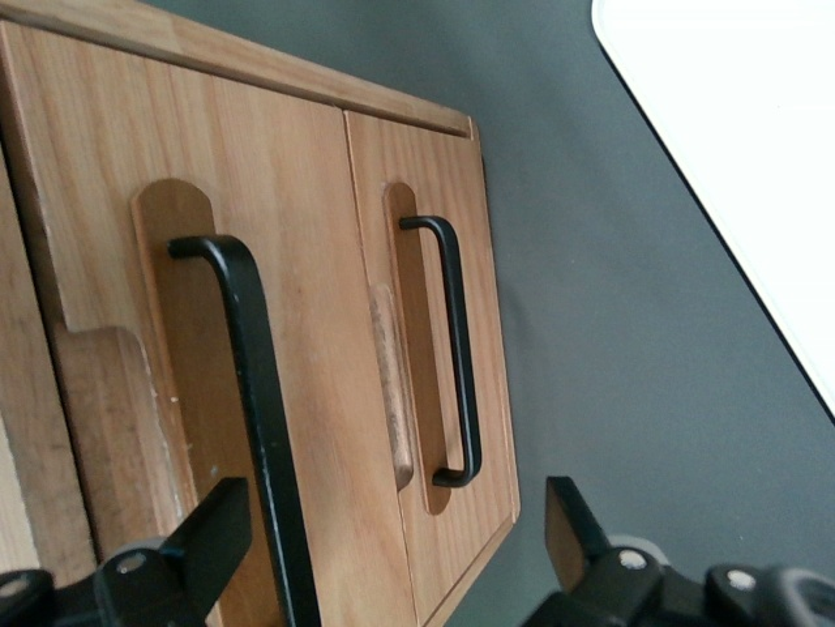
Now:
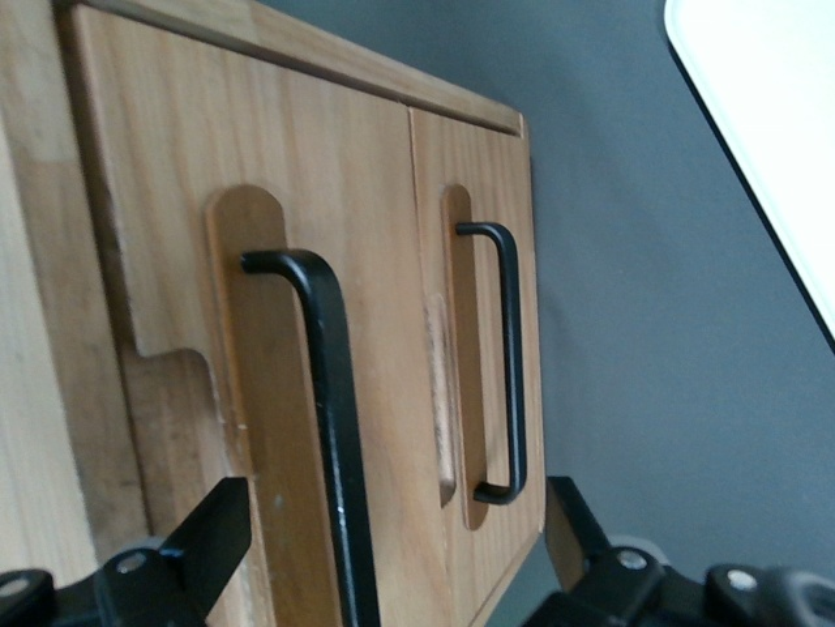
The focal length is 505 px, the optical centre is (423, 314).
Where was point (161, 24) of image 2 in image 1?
[81, 36]
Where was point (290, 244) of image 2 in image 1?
[218, 233]
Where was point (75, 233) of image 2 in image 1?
out of view
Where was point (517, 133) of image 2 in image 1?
[466, 135]
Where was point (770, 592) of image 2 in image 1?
on the gripper
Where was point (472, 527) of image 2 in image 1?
[434, 511]
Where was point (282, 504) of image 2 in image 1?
[218, 474]
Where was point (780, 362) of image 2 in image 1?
[725, 339]
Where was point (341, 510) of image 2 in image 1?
[266, 472]
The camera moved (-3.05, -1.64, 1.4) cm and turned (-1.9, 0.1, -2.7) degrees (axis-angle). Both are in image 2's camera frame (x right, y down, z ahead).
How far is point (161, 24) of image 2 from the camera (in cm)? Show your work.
Same point in image 1: (81, 36)
Lens distortion: small
With the camera's turn undone = (81, 36) rotated by (1.9, -0.1, 2.7) degrees = (87, -3)
Disparity in x = 87 - 161 = -74 px
Pixels from centre = 87 - 423 = -336 px
Depth = (focal length * move right - pixels from centre * move ahead) / disparity = (505 * (-3.05) - (-336) * 1.4) / (-74) = (-1540.25 - (-470.4)) / (-74) = -1069.85 / (-74) = 14.5 cm
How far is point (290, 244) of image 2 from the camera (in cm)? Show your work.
Same point in image 1: (218, 233)
Lens distortion: small
With the camera's turn undone = (218, 233) rotated by (1.9, -0.1, 2.7) degrees = (220, 206)
Disparity in x = 220 - 290 = -70 px
Pixels from centre = 220 - 423 = -203 px
Depth = (focal length * move right - pixels from centre * move ahead) / disparity = (505 * (-3.05) - (-203) * 1.4) / (-70) = (-1540.25 - (-284.2)) / (-70) = -1256.05 / (-70) = 17.9 cm
